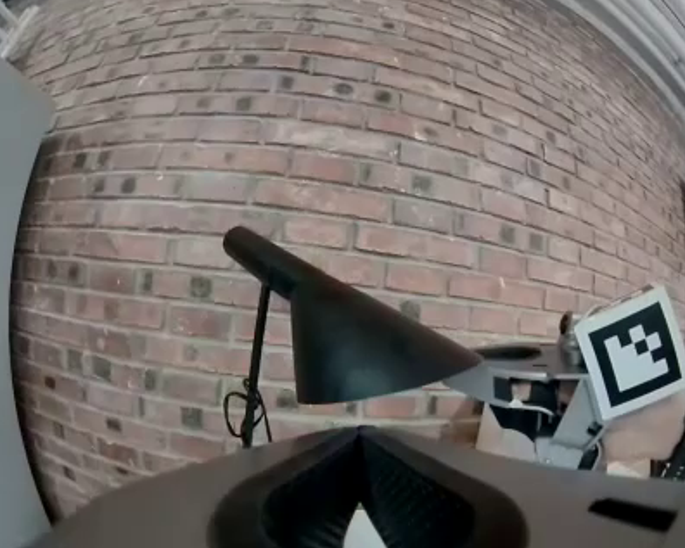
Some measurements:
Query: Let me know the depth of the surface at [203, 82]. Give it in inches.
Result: 17.2 in
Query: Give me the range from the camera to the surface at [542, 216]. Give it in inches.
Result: 19.4 in
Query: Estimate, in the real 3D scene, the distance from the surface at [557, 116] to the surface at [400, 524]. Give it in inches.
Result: 35.3 in
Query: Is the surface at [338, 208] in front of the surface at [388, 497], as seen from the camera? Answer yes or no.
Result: no
